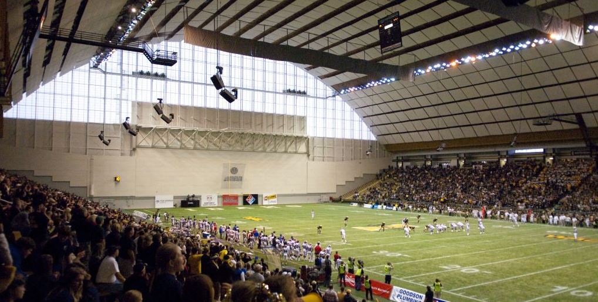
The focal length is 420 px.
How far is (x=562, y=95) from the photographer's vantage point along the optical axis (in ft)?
140

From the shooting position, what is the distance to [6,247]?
206 inches

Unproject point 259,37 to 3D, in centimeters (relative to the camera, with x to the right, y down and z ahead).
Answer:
(-369, -1076, 3975)

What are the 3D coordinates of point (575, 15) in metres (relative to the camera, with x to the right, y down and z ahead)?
(20.63, -10.13, 31.44)

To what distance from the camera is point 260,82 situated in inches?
2304

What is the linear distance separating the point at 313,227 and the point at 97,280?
30192 millimetres

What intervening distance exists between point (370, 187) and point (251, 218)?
29354 mm

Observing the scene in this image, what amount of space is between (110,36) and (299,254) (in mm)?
18845

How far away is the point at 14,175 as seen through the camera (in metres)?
34.8

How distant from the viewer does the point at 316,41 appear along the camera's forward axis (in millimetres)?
43656

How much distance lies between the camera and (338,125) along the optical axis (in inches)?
2581

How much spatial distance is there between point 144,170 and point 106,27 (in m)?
27.6

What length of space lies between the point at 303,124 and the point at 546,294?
47717mm

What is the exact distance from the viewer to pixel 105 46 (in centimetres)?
2266

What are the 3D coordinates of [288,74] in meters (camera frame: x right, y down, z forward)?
(-1.56, -11.04, 60.41)

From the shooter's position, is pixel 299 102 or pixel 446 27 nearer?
pixel 446 27

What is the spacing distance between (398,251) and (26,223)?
69.6 ft

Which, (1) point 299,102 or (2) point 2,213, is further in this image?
(1) point 299,102

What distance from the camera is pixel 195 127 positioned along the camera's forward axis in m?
54.2

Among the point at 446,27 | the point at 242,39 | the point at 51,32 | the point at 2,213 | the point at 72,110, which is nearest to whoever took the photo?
the point at 2,213

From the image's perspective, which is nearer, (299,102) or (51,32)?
(51,32)

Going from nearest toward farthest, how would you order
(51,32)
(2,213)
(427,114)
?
1. (2,213)
2. (51,32)
3. (427,114)

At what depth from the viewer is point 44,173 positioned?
148 ft
